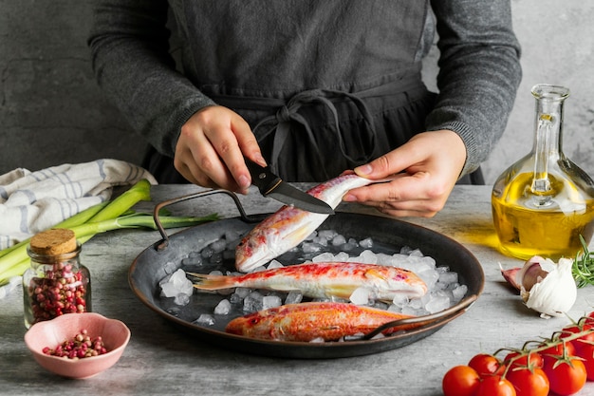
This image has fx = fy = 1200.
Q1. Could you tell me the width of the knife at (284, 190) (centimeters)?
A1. Around 2.0 cm, I'd say.

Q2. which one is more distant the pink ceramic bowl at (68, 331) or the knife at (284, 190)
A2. the knife

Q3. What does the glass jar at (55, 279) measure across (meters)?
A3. Just about 0.062 m.

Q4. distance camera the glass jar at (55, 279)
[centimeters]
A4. I'd estimate 109.5 cm.

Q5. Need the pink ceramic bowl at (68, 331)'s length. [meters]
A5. Roughly 0.090 m at its longest.

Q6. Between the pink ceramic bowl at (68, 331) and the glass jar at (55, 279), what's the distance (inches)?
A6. Somewhere around 2.3 in.

